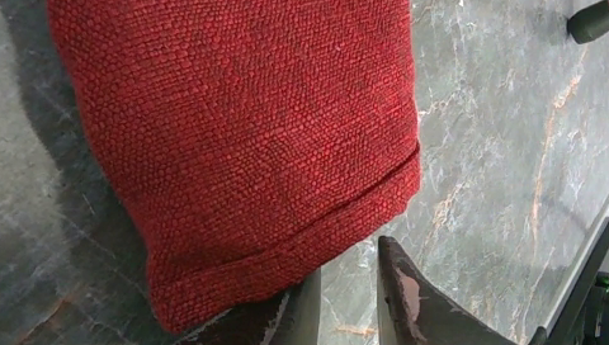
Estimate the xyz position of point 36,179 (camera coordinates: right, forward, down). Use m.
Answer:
(-0.046, 0.099, 0.001)

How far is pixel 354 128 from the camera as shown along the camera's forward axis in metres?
0.115

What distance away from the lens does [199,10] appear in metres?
0.091

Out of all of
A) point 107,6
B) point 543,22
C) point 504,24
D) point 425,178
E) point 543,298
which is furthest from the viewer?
point 543,298

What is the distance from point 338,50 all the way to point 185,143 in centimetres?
3.8

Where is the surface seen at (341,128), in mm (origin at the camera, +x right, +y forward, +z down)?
(8, 112, -9)

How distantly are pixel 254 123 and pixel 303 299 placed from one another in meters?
0.038

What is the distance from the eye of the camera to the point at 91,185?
0.106 m

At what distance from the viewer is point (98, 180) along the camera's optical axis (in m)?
0.107

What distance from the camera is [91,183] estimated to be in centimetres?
10.6

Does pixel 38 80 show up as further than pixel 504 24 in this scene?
No

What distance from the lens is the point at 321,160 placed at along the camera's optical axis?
0.356 ft

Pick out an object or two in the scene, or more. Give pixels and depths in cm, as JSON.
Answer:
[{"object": "dark red woven cloth napkin", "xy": [239, 67], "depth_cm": 9.5}]

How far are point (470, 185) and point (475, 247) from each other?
0.097 feet

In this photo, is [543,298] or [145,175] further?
[543,298]

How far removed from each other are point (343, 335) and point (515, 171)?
0.477ft

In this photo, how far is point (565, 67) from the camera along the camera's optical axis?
318 mm

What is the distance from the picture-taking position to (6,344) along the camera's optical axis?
97 millimetres
